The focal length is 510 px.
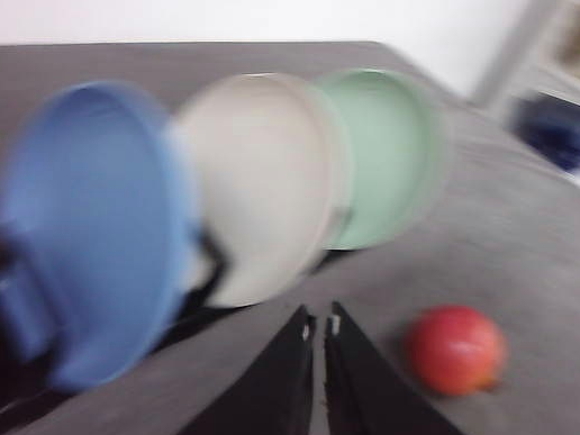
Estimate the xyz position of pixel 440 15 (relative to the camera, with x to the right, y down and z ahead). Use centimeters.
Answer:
(37.2, -50.3, 123.5)

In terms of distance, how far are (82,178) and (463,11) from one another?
1.191 m

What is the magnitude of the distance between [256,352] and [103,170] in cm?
20.2

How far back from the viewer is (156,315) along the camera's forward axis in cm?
31.9

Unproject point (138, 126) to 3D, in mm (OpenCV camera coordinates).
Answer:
(-102, -62, 351)

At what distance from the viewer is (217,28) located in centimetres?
86.8

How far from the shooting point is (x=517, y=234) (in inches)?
28.49

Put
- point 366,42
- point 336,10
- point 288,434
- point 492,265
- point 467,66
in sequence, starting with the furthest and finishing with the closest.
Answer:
1. point 467,66
2. point 366,42
3. point 336,10
4. point 492,265
5. point 288,434

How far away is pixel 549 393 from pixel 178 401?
14.52 inches

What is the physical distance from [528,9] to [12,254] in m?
1.573

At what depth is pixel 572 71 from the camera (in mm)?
1542

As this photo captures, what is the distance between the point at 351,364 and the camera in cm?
9.4

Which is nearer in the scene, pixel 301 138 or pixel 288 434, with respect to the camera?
pixel 288 434

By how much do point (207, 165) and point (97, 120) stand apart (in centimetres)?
13.3

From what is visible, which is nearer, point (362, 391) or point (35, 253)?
point (362, 391)

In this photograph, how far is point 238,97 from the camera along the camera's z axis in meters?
0.476

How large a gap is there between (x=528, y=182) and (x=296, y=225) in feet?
1.924

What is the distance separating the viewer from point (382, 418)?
7.8cm

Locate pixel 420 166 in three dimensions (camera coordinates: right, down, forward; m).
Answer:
(0.136, -0.052, 0.521)

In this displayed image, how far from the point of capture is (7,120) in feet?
1.915

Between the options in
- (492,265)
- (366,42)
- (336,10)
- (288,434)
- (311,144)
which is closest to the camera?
(288,434)

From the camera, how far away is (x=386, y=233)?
1.711ft

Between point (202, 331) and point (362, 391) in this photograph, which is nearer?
point (362, 391)
